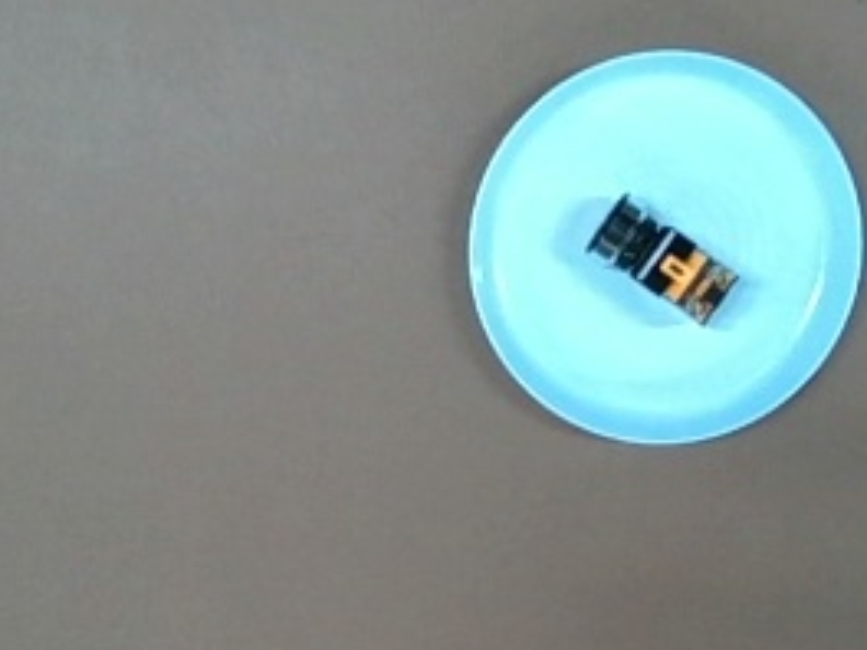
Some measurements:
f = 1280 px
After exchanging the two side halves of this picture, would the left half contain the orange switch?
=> yes
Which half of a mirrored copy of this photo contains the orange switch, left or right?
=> left
